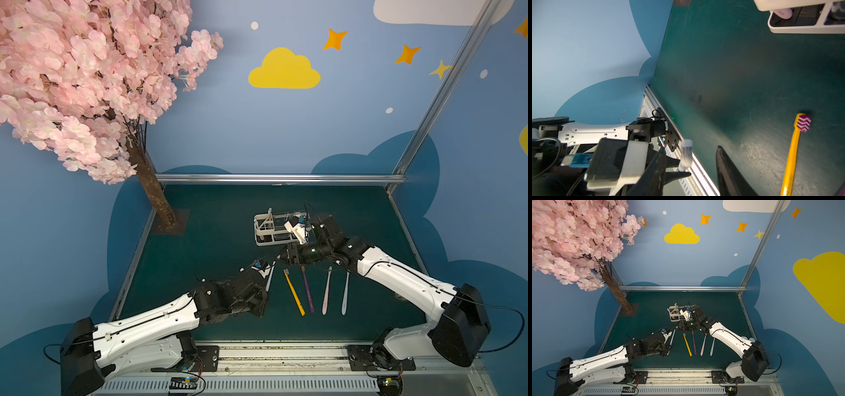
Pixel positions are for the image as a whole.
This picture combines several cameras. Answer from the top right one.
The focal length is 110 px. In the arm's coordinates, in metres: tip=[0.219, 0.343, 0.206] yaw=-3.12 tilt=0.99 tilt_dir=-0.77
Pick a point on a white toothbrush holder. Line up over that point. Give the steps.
White toothbrush holder: at (802, 28)
Where the gripper would land: (759, 130)
Error right in the picture ≈ 0.083 m
Error up in the picture ≈ 0.160 m
Picture right, in the arm's axes = (cos(yaw), sin(yaw)) = (cos(-3.12), sin(-3.12)) = (-1.000, -0.022)
Picture up, in the arm's axes = (-sin(yaw), cos(yaw)) = (0.022, -1.000)
Move = error right · picture right + error up · picture up = 0.083 · (-1.000, -0.022) + 0.160 · (0.022, -1.000) = (-0.079, -0.162) m
Target = tip + move = (0.219, 0.343) + (-0.079, -0.162) = (0.140, 0.181) m
Length of the move = √((-0.079)² + (-0.162)²) = 0.180 m
Lined up before moving (within 0.02 m)? 0.180 ≥ 0.02, so no
